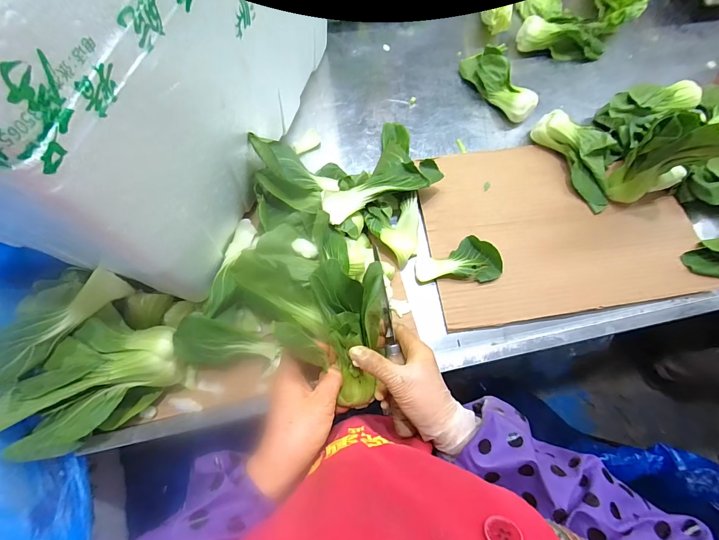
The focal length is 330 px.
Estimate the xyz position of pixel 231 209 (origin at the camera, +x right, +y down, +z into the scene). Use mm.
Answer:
(-168, -80, 439)

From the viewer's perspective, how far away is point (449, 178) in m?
0.526

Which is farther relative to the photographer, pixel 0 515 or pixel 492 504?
pixel 0 515

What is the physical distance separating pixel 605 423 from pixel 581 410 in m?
0.088

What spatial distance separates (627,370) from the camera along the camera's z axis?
112.0 centimetres

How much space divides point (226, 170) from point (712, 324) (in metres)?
1.306

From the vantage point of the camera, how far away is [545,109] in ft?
1.879

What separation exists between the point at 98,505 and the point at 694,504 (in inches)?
38.74

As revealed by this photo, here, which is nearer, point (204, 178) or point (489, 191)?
point (204, 178)

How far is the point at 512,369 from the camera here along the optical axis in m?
1.072

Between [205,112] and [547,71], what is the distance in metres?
0.602

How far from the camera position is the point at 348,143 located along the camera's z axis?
564mm

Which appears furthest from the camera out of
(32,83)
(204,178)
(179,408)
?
(179,408)

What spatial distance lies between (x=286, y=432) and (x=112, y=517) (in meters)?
0.458

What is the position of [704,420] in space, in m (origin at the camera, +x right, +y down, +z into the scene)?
(1.109, 0.483, 1.071)

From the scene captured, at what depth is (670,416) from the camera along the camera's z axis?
1.089 metres

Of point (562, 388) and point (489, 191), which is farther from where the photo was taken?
point (562, 388)

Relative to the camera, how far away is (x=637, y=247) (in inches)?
19.57

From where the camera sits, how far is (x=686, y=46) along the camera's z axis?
2.094ft

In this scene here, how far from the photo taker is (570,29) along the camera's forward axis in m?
0.575

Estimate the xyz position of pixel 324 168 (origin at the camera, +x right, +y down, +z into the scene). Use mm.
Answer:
(-54, -157, 517)

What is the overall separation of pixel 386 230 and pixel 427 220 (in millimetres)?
76

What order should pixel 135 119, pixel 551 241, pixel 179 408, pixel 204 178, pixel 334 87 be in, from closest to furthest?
pixel 135 119 → pixel 204 178 → pixel 179 408 → pixel 551 241 → pixel 334 87
